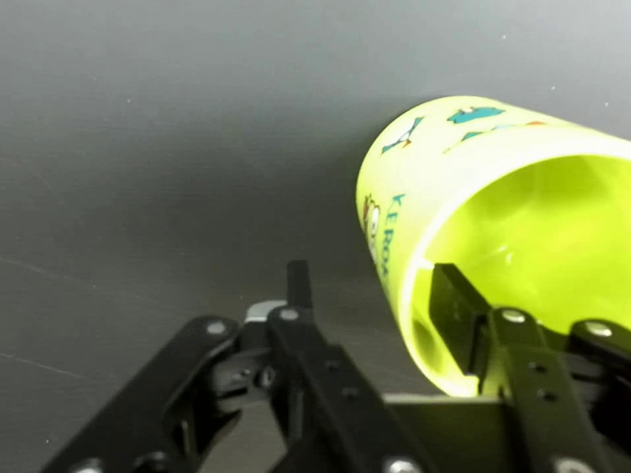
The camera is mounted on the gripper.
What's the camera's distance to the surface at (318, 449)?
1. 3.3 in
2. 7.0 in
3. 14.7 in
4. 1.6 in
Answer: 1. 3.3 in
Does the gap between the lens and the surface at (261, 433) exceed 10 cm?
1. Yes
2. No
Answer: 1. Yes
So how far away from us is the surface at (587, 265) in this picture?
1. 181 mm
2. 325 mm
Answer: 1. 181 mm
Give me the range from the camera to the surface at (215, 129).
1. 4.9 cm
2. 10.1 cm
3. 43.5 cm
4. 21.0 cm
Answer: 4. 21.0 cm
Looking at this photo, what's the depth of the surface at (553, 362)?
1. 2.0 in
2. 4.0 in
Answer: 2. 4.0 in
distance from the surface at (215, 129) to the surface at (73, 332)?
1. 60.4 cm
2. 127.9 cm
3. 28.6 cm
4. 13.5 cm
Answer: 4. 13.5 cm
